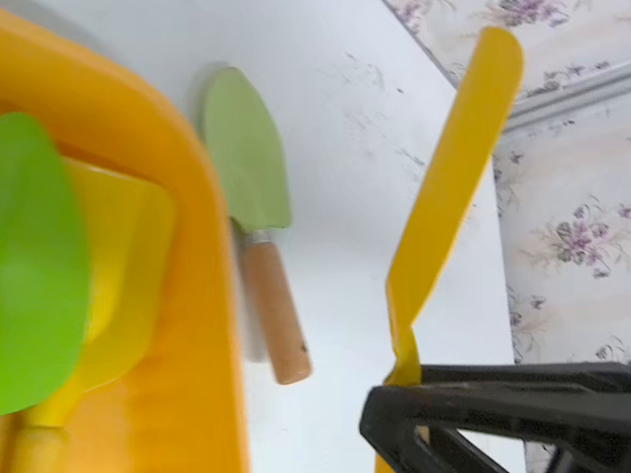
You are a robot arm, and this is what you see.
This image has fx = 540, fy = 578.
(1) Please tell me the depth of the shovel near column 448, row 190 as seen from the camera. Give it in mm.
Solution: 141 millimeters, roughly.
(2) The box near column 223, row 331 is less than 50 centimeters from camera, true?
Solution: Yep.
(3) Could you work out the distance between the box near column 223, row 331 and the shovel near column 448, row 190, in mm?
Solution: Roughly 131 millimeters in a straight line.
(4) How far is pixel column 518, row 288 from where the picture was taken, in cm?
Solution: About 87.1 centimeters.
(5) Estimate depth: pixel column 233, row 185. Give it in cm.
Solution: I'd say 34.8 centimeters.
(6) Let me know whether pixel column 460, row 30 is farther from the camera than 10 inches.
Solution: Yep.
